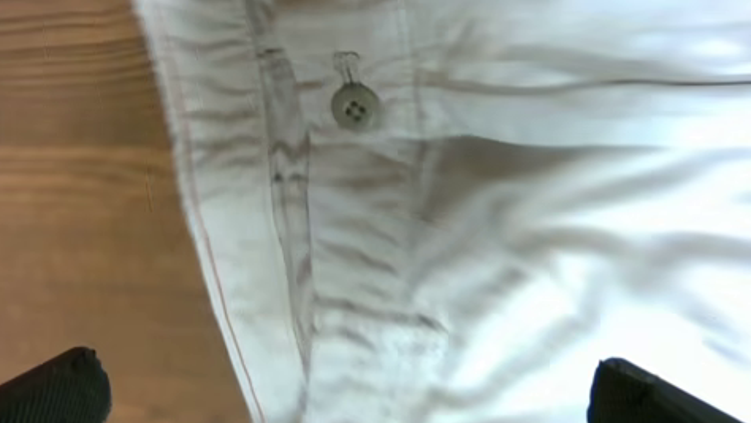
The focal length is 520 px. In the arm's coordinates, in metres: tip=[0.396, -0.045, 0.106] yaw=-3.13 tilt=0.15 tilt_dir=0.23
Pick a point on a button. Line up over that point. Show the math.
Button: at (355, 100)
Going straight down, the gripper lands at: (390, 149)
Error right in the picture ≈ -0.013 m
Error up in the picture ≈ 0.018 m
Picture right, in the arm's axes = (cos(yaw), sin(yaw)) = (cos(-3.13), sin(-3.13)) = (-1.000, -0.012)
Picture up, in the arm's axes = (-sin(yaw), cos(yaw)) = (0.012, -1.000)
Move = error right × picture right + error up × picture up = -0.013 × (-1.000, -0.012) + 0.018 × (0.012, -1.000) = (0.013, -0.018) m
Target = tip + move = (0.396, -0.045) + (0.013, -0.018) = (0.409, -0.063) m
Distance to move = √(0.013² + (-0.018)²) = 0.022 m
Already lined up (within 0.02 m)? 0.022 ≥ 0.02, so no
